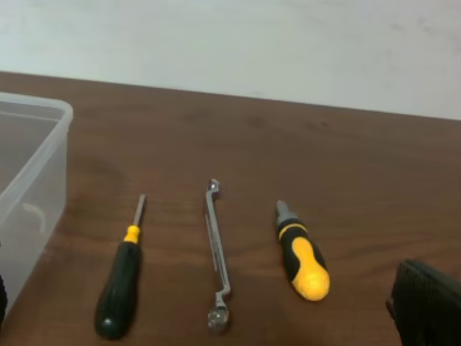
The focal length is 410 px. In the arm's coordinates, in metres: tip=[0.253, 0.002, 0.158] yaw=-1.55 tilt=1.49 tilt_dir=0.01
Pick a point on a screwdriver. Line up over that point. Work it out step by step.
Screwdriver: at (115, 309)
Where the gripper would land: below the image
Offset right in the image ≈ -0.041 m
Offset up in the image ≈ 0.116 m
Image right, in the arm's axes = (cos(yaw), sin(yaw)) = (cos(-1.55), sin(-1.55)) = (0.021, -1.000)
Image up, in the arm's axes = (-sin(yaw), cos(yaw)) = (1.000, 0.021)
Move = offset right × image right + offset up × image up = -0.041 × (0.021, -1.000) + 0.116 × (1.000, 0.021) = (0.115, 0.043) m
Goal = tip + move = (0.253, 0.002) + (0.115, 0.043) = (0.368, 0.045) m
Distance to move = √(0.115² + 0.043²) = 0.123 m
Already lined up (within 0.02 m)? 0.123 ≥ 0.02, so no
